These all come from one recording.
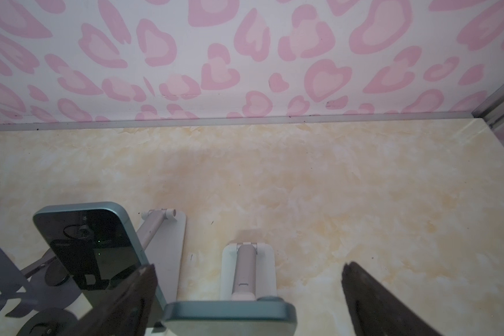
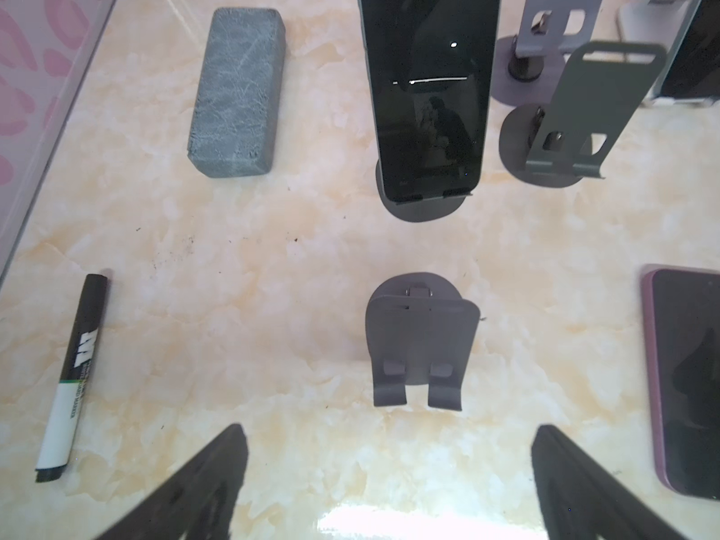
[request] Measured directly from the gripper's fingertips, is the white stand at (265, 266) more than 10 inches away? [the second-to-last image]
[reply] no
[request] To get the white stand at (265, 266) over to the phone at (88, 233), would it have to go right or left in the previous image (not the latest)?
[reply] left
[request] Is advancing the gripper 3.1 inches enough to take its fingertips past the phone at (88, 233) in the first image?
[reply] yes
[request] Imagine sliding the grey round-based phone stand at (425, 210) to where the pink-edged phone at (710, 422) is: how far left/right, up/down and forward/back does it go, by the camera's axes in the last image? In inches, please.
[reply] right 7.6 inches, down 5.9 inches and back 2.3 inches
